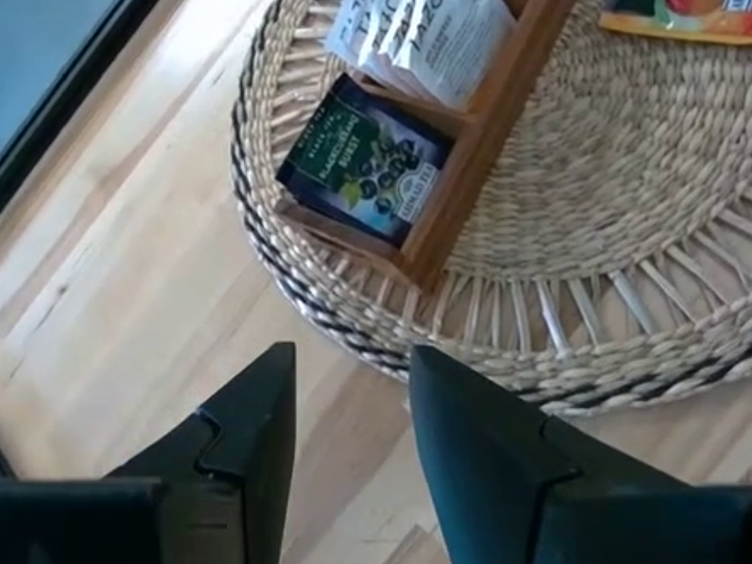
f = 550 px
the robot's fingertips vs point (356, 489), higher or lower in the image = Higher.
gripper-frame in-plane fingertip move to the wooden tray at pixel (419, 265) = 4 cm right, 3 cm down.
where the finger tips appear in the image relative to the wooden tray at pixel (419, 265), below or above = Below.
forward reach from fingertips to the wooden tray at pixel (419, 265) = 17 cm.
